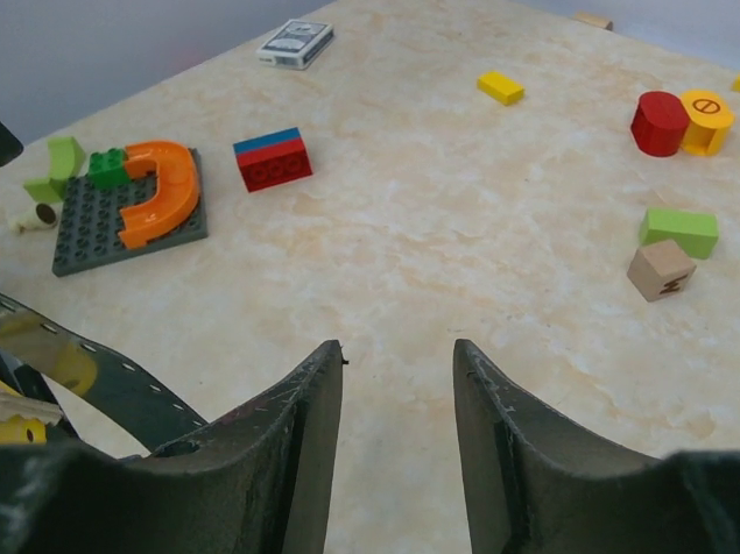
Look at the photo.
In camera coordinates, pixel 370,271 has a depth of 15.9 inches.
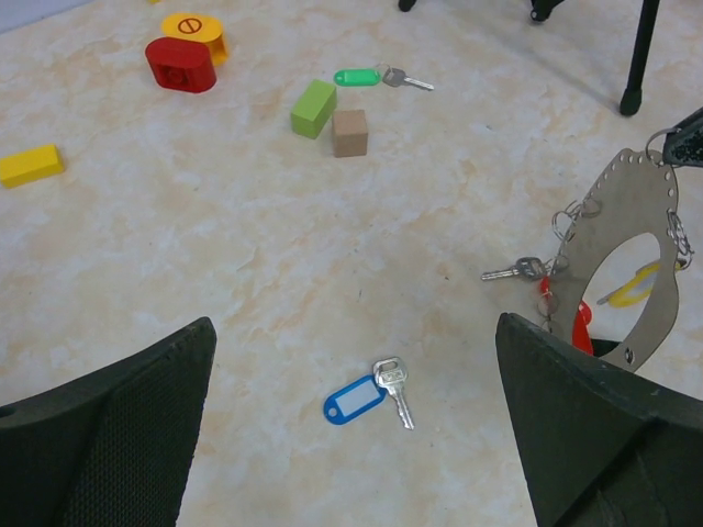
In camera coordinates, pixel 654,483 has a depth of 2.8 inches.
